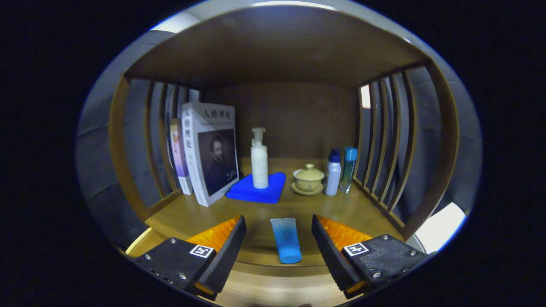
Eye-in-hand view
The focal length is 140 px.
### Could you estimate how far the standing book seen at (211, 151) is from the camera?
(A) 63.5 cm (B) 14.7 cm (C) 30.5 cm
C

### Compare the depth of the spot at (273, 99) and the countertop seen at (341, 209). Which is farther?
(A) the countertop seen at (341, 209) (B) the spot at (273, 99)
B

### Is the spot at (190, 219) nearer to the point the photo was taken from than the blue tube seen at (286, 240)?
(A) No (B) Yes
A

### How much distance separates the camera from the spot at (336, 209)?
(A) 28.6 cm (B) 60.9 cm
A

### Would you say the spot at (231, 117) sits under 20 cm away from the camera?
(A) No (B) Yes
A

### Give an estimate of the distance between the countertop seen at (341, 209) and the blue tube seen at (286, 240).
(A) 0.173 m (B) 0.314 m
A

